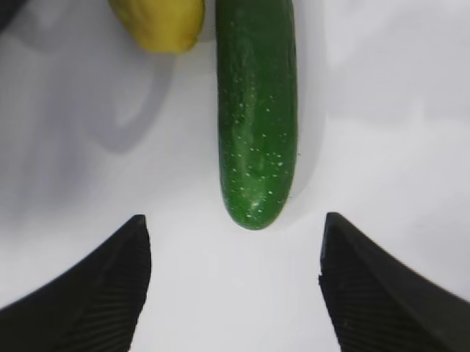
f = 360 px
Is the lemon within 0.05 meters of the gripper's line of approach? True or false? Answer: false
